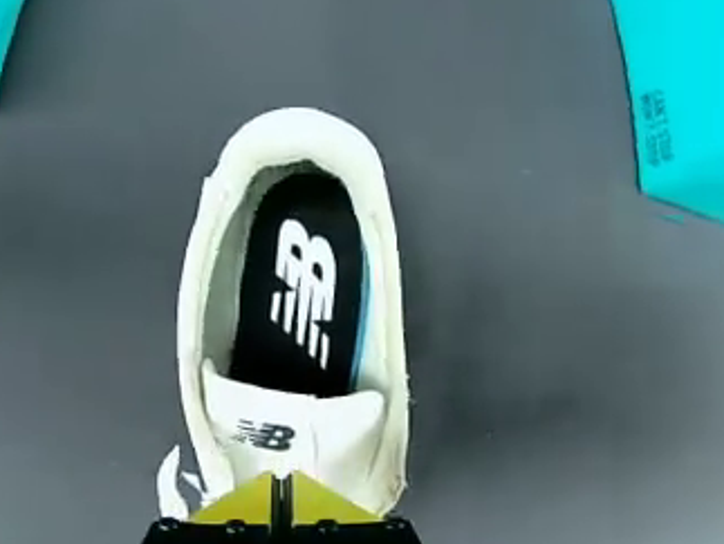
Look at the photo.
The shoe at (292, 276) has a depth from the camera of 19.6 cm.
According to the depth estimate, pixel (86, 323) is 21.3 cm from the camera.
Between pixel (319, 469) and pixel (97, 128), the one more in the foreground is pixel (319, 469).
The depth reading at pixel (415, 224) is 25.2 cm.
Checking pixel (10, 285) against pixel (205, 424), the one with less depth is pixel (205, 424).
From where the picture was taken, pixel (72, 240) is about 21.3 cm away.
